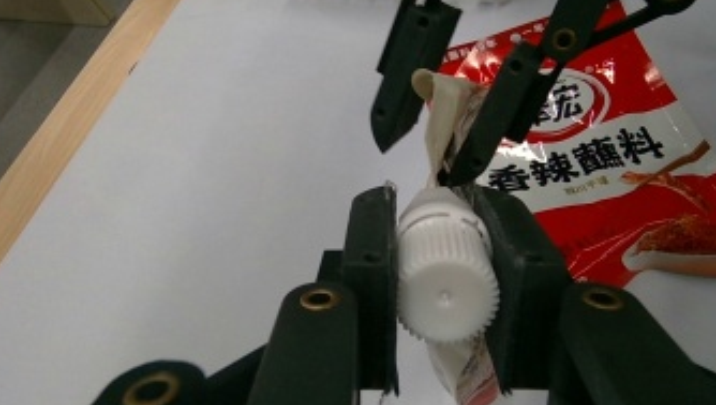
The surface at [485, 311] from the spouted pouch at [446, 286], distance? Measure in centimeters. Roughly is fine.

1 centimeter

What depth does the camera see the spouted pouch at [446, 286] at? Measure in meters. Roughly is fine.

That's 0.08 meters.

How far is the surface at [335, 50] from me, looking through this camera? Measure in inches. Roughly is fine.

16 inches, roughly.

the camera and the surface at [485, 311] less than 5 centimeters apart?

no

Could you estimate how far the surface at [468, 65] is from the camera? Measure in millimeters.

Estimated at 347 millimeters.

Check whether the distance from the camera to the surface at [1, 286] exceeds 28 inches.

no

